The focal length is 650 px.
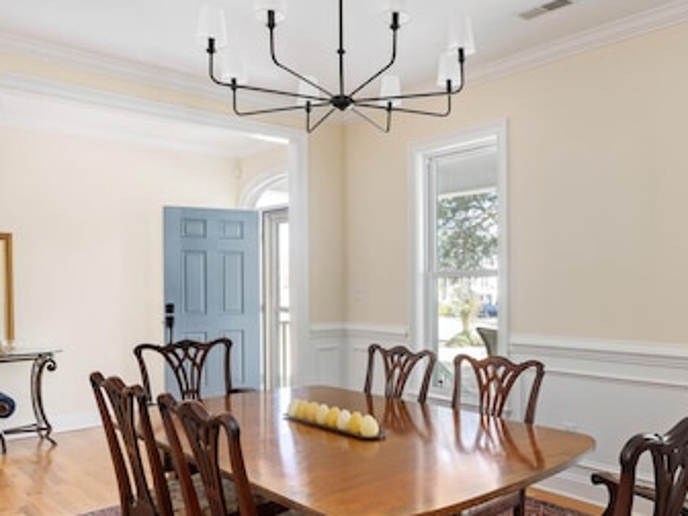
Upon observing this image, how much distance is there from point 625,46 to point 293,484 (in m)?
2.95

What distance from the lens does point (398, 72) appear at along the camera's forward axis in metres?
4.52

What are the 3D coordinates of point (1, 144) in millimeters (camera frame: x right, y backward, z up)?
(-2771, -5887, 912)

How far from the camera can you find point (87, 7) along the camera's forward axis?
3650 mm

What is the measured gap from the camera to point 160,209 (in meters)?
6.62

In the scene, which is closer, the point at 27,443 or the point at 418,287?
the point at 418,287

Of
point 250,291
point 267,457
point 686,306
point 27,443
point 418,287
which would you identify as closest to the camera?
point 267,457

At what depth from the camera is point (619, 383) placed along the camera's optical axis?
3.39 m

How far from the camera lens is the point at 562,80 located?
3.79 meters

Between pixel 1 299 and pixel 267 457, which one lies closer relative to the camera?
pixel 267 457

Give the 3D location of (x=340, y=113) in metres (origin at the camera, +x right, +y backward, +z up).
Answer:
(0.01, -5.32, 1.14)

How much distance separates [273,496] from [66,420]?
4798mm

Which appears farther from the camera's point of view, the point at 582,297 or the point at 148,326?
the point at 148,326

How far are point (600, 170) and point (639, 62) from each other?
1.98 feet

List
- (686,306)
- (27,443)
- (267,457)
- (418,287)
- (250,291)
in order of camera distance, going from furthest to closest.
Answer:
(250,291), (27,443), (418,287), (686,306), (267,457)

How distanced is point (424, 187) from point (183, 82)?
1808mm

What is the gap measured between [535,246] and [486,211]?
58 cm

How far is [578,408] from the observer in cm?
360

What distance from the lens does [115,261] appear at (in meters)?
6.36

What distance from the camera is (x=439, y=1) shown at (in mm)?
3347

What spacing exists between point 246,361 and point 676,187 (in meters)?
4.49

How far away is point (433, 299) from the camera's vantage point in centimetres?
474

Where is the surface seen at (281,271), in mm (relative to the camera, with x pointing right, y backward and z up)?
(-641, -7254, -163)
